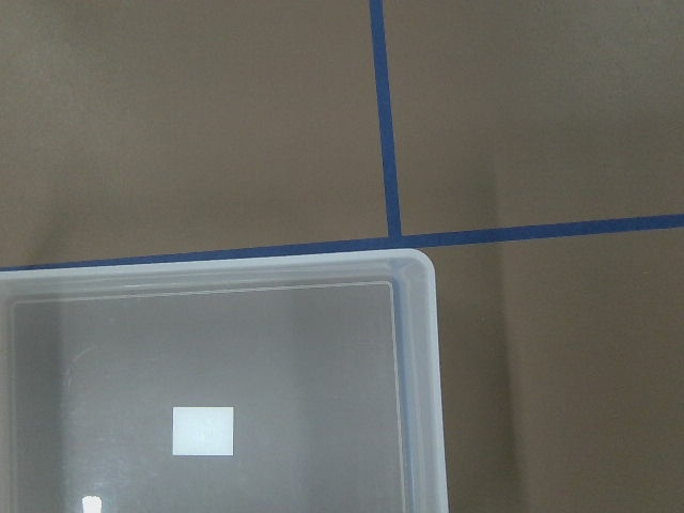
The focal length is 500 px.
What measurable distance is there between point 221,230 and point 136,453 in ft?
0.59

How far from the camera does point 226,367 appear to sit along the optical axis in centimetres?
37.8

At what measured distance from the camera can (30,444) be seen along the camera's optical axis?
0.38 m

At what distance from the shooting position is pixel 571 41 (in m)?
0.39

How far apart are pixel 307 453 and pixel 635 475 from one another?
0.800 feet

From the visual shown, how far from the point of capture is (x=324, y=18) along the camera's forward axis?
0.40 metres

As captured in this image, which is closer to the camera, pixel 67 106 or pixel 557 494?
pixel 557 494

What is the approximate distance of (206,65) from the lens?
39.4 centimetres

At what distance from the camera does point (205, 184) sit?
0.39 meters

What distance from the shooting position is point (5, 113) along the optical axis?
1.301ft

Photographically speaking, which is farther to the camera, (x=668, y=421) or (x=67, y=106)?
(x=67, y=106)

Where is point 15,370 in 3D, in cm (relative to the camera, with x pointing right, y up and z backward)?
(-25.2, -8.6, -38.2)

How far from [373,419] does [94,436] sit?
21.2 cm

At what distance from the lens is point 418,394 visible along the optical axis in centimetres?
37.1

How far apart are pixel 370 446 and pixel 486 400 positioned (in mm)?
94

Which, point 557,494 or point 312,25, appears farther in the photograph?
point 312,25

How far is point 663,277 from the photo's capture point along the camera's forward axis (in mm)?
375

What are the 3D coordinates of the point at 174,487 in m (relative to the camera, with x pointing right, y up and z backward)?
(-0.126, -0.172, -0.373)

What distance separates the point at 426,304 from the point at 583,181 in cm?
18.7

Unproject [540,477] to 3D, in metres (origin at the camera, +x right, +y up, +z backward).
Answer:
(0.147, -0.162, -0.368)

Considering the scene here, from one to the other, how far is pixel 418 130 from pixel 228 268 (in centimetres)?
19.2
